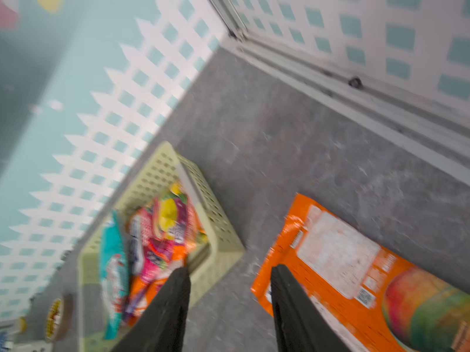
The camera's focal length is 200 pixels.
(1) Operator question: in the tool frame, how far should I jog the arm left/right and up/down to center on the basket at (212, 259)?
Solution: Move 2.3 cm to the left and 10.0 cm down.
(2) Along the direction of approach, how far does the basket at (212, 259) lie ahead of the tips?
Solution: That'd be 9.9 cm.
